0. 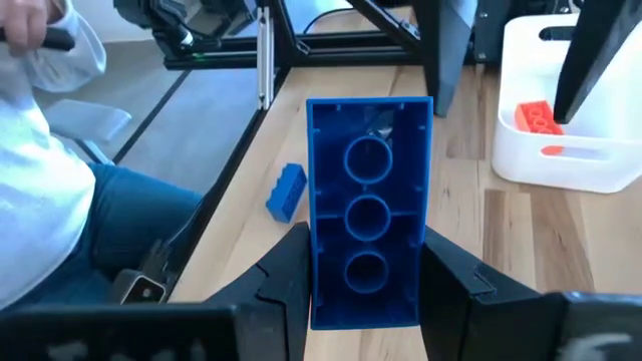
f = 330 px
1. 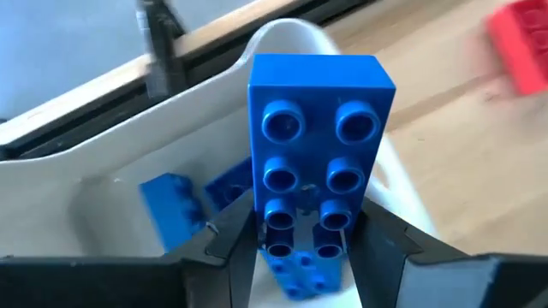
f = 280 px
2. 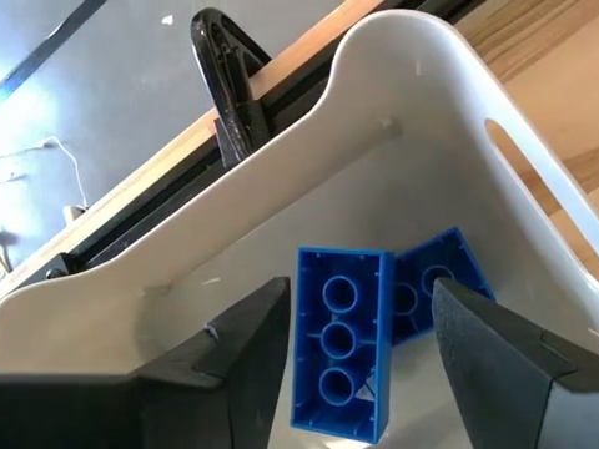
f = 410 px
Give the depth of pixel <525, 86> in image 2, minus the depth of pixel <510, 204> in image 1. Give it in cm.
-3.4 centimeters
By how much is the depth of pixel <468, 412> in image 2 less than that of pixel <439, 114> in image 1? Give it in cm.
12.4 centimeters
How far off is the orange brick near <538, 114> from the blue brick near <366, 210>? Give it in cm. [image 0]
36.9 centimeters
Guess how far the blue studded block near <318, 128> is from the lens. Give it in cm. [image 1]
6.6 centimeters
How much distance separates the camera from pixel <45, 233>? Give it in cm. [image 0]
53.1 centimeters
